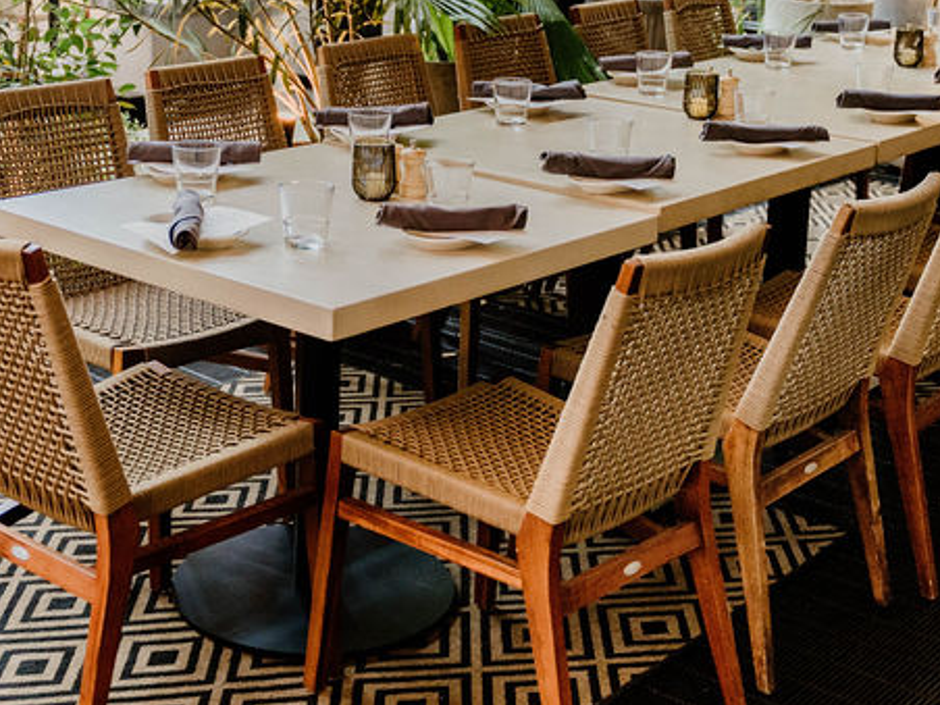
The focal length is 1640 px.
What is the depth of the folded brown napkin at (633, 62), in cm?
470.3
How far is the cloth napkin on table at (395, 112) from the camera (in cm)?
380.5
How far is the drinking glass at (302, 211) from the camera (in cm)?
292.4
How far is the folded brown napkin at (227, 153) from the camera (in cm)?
331.4
